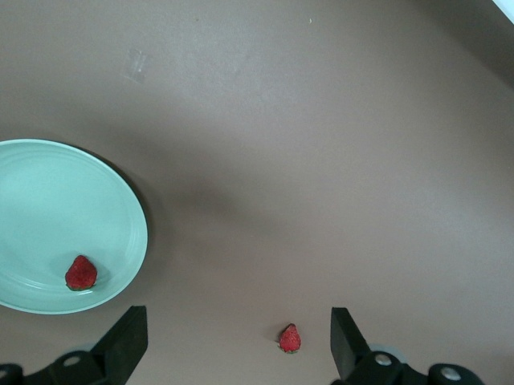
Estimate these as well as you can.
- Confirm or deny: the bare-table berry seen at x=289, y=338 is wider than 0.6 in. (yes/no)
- yes
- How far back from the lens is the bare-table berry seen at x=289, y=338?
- 0.429 m or so.
